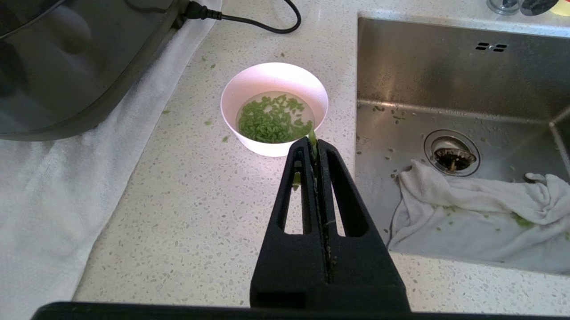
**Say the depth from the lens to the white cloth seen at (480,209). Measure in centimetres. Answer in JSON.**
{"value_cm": 53.0}

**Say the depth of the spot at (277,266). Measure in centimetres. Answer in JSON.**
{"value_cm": 7.0}

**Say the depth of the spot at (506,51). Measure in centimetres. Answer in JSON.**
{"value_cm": 51.4}

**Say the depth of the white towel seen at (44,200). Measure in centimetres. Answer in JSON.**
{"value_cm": 32.5}

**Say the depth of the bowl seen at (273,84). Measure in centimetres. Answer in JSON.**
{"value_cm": 35.8}

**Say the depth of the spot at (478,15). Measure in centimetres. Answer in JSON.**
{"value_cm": 48.0}

